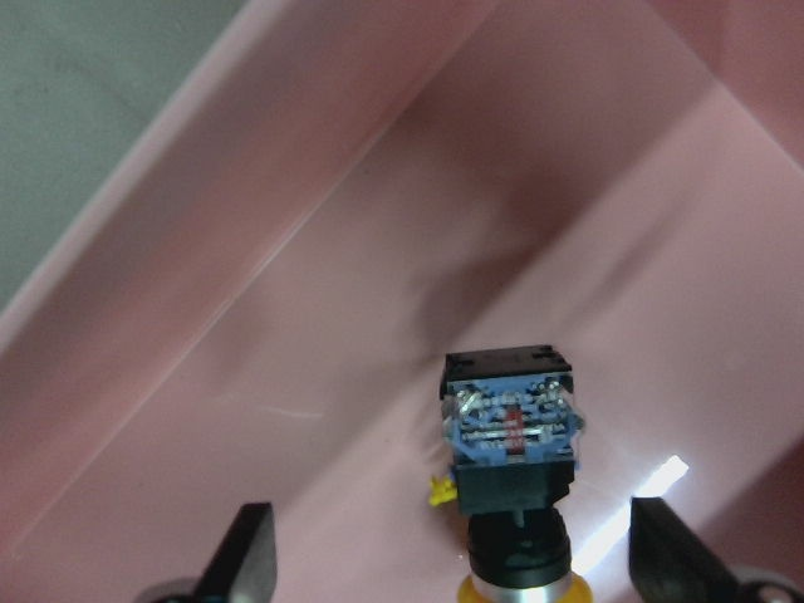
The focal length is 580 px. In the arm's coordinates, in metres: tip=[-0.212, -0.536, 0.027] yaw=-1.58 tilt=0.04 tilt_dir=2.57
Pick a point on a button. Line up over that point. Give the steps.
Button: at (509, 471)
Where the gripper would land: (446, 500)
Offset right in the picture ~ 0.017 m
Offset up in the picture ~ 0.014 m
Picture right, in the arm's axes = (cos(yaw), sin(yaw)) = (cos(-1.58), sin(-1.58)) = (-0.009, -1.000)
Picture up, in the arm's axes = (-sin(yaw), cos(yaw)) = (1.000, -0.009)
Move = offset right * picture right + offset up * picture up = 0.017 * (-0.009, -1.000) + 0.014 * (1.000, -0.009) = (0.014, -0.017) m
Target = tip + move = (-0.212, -0.536) + (0.014, -0.017) = (-0.198, -0.553) m
Length of the move = sqrt(0.014**2 + (-0.017)**2) = 0.022 m
Lined up before moving (within 0.02 m)? 0.022 >= 0.02, so no
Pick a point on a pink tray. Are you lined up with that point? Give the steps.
Pink tray: at (253, 189)
Where the gripper would land: (446, 500)
Offset right in the picture ~ -0.039 m
Offset up in the picture ~ 0.087 m
Picture right, in the arm's axes = (cos(yaw), sin(yaw)) = (cos(-1.58), sin(-1.58)) = (-0.009, -1.000)
Picture up, in the arm's axes = (-sin(yaw), cos(yaw)) = (1.000, -0.009)
Move = offset right * picture right + offset up * picture up = -0.039 * (-0.009, -1.000) + 0.087 * (1.000, -0.009) = (0.087, 0.038) m
Target = tip + move = (-0.212, -0.536) + (0.087, 0.038) = (-0.125, -0.498) m
Length of the move = sqrt(0.087**2 + 0.038**2) = 0.095 m
Lined up (within 0.02 m)? 0.095 >= 0.02, so no
